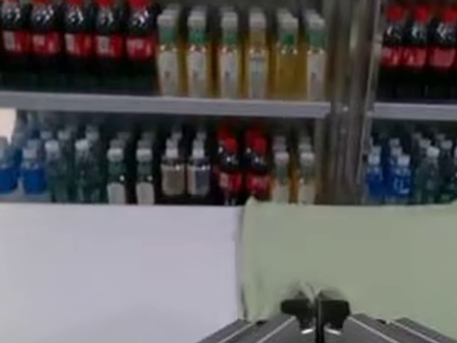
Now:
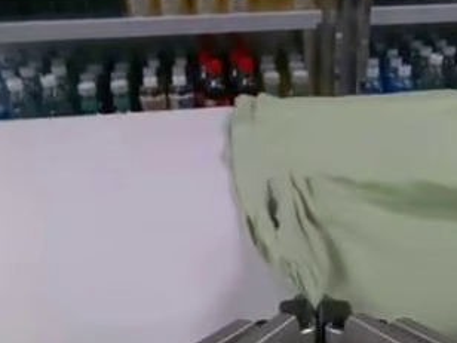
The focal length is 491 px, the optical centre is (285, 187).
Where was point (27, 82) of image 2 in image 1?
[63, 144]
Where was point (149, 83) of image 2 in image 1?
[170, 154]
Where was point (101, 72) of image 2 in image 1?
[129, 139]
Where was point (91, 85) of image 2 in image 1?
[119, 151]
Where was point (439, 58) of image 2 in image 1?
[436, 151]
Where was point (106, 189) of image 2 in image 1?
[129, 271]
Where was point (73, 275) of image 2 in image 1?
[101, 340]
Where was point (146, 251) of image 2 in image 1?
[156, 326]
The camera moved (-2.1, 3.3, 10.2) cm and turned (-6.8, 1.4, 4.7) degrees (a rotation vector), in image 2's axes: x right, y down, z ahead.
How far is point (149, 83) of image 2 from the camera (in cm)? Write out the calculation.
Match in image 1: (170, 154)
Lens distortion: small
With the camera's turn undone = (170, 154) rotated by (6.8, -1.4, -4.7) degrees = (151, 105)
Parallax in y = 105 − 83 = 22 px
Pixels from centre = 105 − 187 = -82 px
Depth = (focal length × move down − pixels from centre × move ahead) / parallax = (491 × 3.3 − (-82) × 10.2) / 22 = (1620.3 − (-836.4)) / 22 = 2456.7 / 22 = 111.7 cm
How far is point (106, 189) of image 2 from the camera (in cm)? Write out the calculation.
Match in image 1: (129, 271)
Lens distortion: small
With the camera's turn undone = (129, 271) rotated by (6.8, -1.4, -4.7) degrees = (123, 225)
Parallax in y = 225 − 189 = 36 px
Pixels from centre = 225 − 187 = 38 px
Depth = (focal length × move down − pixels from centre × move ahead) / parallax = (491 × 3.3 − 38 × 10.2) / 36 = (1620.3 − 387.6) / 36 = 1232.7 / 36 = 34.2 cm
